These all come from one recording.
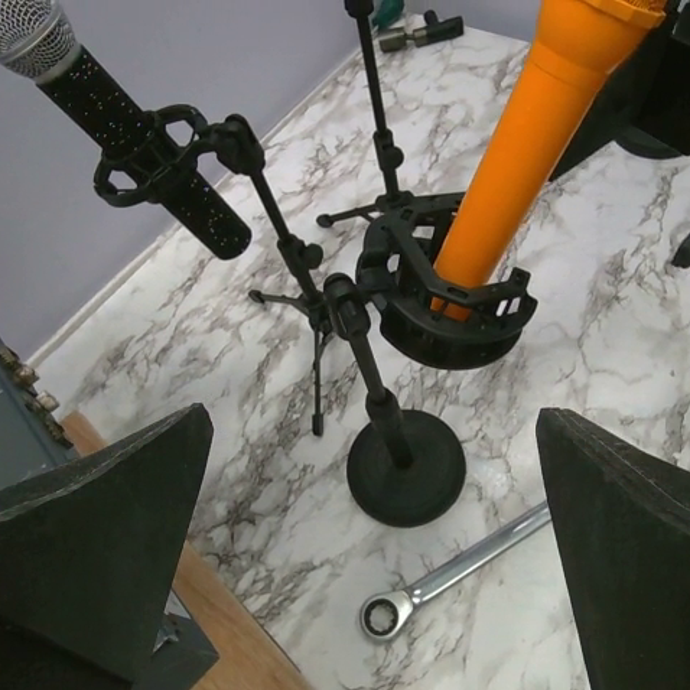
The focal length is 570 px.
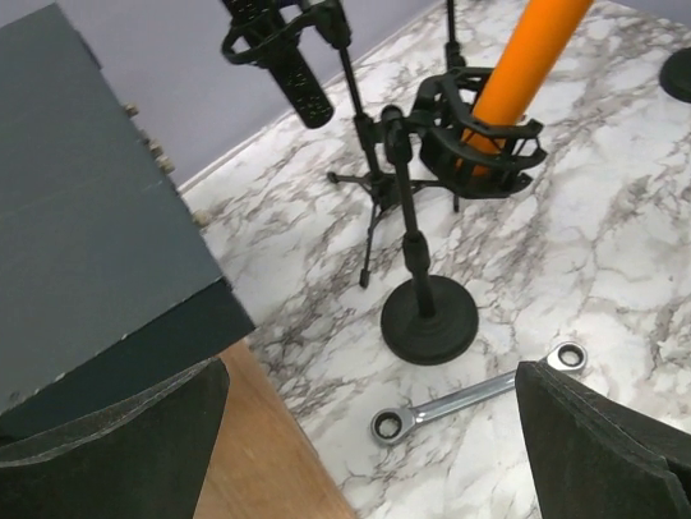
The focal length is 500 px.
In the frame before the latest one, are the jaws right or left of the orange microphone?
Left
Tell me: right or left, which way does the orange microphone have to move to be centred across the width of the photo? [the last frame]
Left
